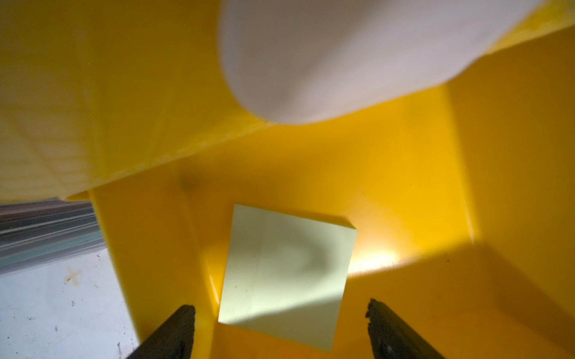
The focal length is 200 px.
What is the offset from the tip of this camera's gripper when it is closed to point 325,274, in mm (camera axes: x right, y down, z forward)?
(28, -3, 30)

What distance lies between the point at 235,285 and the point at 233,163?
0.238 ft

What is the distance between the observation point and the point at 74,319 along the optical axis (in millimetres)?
228

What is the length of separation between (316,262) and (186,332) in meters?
0.075

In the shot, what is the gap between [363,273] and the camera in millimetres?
130

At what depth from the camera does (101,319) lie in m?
0.226

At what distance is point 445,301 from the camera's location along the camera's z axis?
12.8 centimetres

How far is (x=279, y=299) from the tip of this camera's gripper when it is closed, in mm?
36

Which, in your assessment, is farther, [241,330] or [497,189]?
[241,330]

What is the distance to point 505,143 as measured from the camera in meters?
0.100

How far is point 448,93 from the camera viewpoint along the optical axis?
0.364 ft

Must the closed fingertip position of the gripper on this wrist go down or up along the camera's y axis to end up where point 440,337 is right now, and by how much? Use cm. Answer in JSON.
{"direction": "down", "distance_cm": 2.9}

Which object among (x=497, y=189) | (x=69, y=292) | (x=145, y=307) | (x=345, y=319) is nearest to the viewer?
(x=145, y=307)

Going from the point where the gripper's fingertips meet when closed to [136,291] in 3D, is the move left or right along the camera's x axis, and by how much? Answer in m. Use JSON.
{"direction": "left", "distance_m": 0.060}

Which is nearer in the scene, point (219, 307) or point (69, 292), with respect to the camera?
point (219, 307)

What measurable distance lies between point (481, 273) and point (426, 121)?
9.5 centimetres

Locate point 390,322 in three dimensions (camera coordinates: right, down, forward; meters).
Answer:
(0.042, 0.046, 0.077)

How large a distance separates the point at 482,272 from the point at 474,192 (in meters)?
0.049

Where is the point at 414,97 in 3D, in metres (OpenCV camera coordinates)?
(0.075, -0.050, 0.113)

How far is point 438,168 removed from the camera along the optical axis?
0.391 ft

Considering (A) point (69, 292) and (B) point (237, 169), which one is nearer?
(B) point (237, 169)

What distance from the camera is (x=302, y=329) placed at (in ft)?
0.423

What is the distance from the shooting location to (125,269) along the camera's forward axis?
0.081 m

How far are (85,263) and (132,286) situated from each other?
22.0cm

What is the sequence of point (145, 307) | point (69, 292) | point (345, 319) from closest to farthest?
point (145, 307) → point (345, 319) → point (69, 292)

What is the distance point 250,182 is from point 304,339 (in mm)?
100

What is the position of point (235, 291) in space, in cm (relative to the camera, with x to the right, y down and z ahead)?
(-2.9, 5.9, 12.9)
